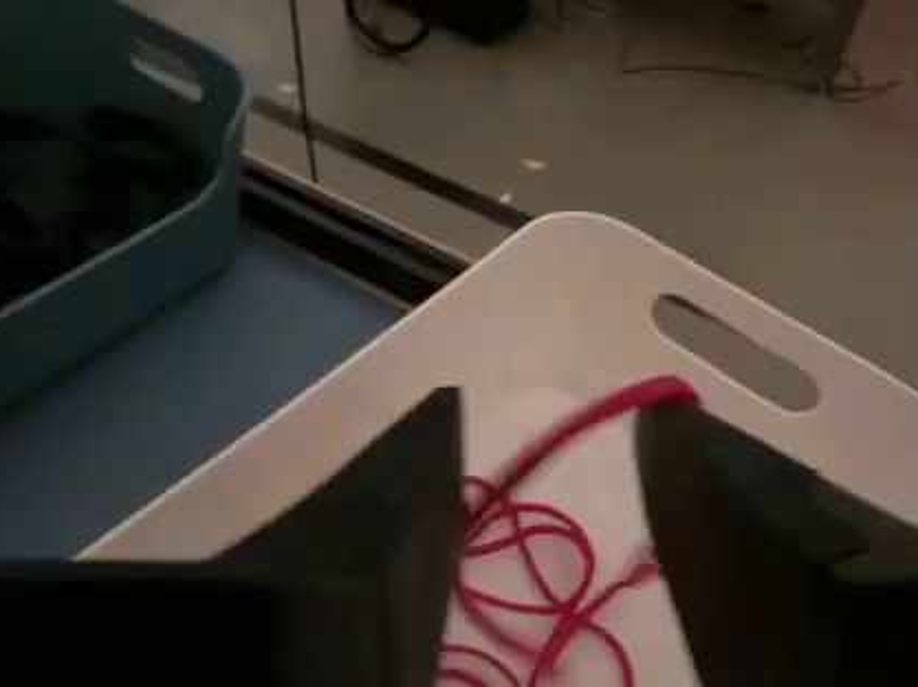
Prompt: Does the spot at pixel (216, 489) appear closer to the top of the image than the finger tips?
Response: no

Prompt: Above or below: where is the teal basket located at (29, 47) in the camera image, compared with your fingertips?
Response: above

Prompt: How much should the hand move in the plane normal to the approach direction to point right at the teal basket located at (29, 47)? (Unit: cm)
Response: left by 20.6 cm, up by 4.8 cm

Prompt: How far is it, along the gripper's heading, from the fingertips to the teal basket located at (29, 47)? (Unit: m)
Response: approximately 0.222 m

